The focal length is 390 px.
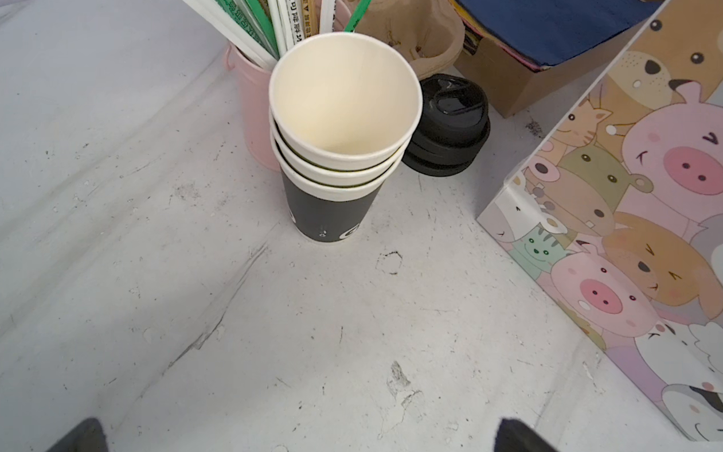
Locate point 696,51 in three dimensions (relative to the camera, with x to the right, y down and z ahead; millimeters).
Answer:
(141, -70, 188)

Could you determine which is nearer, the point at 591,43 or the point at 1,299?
the point at 1,299

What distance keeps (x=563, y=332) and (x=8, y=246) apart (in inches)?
18.22

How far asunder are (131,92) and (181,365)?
0.267 meters

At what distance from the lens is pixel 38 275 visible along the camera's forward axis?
0.281 metres

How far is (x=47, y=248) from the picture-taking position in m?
0.291

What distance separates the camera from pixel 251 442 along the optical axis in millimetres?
263

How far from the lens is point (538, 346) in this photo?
0.329 meters

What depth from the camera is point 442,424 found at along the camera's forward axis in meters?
0.291

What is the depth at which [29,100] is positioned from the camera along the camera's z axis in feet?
1.134

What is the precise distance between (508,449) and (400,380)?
20.9cm

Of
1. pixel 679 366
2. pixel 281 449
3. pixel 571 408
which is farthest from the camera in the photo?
pixel 571 408

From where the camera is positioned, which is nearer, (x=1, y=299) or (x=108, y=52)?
(x=1, y=299)

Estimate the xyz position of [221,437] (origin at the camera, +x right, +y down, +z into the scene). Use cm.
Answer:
(-9.9, 13.9, 26.1)

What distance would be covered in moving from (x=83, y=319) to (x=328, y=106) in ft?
0.796

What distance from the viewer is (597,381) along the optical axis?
1.067ft

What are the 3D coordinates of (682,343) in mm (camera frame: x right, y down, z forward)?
(200, 70, 278)

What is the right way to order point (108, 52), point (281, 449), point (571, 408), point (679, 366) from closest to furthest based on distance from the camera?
point (281, 449), point (679, 366), point (571, 408), point (108, 52)

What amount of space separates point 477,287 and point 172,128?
31.5 centimetres

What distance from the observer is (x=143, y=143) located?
347mm

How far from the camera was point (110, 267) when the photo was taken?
0.294 m

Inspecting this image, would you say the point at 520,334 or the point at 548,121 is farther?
the point at 548,121

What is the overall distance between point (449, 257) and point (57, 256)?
33.2cm
